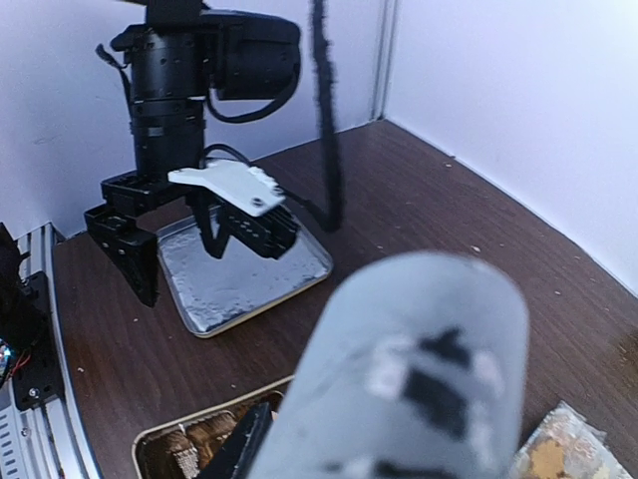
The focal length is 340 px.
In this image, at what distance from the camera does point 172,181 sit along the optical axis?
215 millimetres

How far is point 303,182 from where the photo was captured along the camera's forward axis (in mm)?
535

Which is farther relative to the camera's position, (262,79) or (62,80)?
(62,80)

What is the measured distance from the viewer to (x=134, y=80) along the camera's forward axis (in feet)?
0.64

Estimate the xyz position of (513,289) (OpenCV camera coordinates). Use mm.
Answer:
(252, 70, 398)

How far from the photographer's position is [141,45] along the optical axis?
180 millimetres

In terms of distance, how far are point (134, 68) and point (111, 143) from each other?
0.33 metres

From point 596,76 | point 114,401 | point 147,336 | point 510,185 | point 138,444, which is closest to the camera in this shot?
point 138,444

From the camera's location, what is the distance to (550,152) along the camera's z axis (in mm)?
468

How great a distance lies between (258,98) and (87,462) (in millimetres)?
369

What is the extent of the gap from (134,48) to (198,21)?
0.173ft

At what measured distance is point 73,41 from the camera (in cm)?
31.8

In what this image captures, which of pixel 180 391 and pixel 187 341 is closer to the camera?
pixel 180 391

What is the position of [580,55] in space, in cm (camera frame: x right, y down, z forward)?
(38.6, -27.3, 35.5)

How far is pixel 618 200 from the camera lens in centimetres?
39.2

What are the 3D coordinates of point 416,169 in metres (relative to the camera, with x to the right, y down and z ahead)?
(0.165, -0.121, 0.583)

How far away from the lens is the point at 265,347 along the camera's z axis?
1.091ft

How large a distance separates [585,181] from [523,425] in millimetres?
396

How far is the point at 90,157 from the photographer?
0.43 meters

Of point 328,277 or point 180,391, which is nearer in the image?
point 180,391

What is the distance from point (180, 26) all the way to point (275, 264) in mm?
291

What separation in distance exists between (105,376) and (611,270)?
0.74 m

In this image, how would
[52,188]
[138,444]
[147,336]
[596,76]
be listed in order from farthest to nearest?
[52,188]
[596,76]
[147,336]
[138,444]
